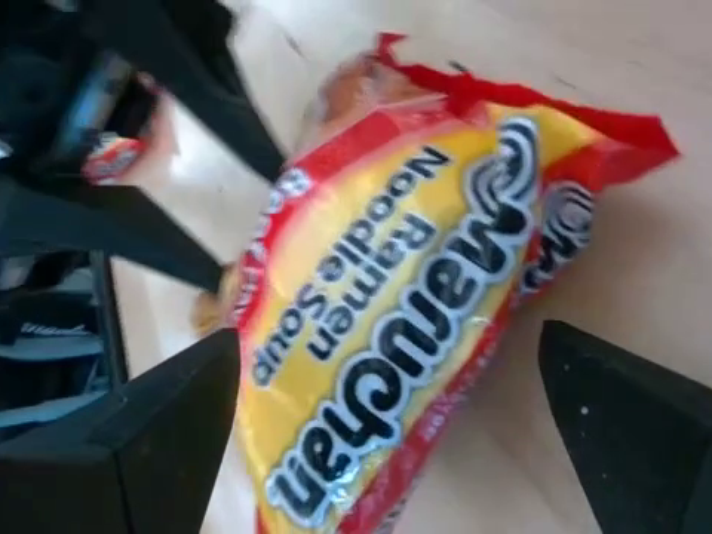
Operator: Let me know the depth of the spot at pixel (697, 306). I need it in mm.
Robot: 101 millimetres.
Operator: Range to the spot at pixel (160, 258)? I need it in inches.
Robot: 6.4 inches.
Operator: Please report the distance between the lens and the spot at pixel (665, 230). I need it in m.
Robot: 0.109 metres.
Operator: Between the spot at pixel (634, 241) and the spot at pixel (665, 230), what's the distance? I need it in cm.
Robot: 0.7 centimetres.
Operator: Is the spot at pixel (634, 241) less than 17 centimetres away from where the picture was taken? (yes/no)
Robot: Yes.
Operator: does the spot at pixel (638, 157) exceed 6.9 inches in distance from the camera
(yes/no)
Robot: No.
